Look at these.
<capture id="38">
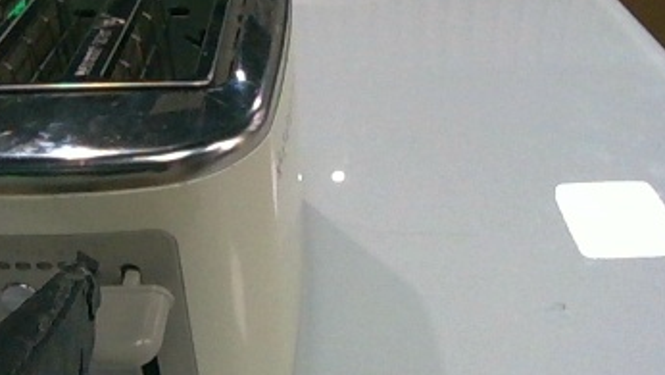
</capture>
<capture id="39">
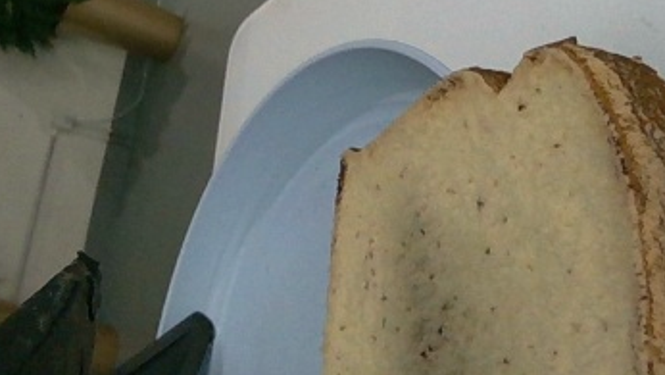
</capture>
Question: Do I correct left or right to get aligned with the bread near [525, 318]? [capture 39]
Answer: right

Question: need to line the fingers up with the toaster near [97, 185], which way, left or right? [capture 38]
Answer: left

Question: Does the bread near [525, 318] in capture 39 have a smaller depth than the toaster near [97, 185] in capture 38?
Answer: yes

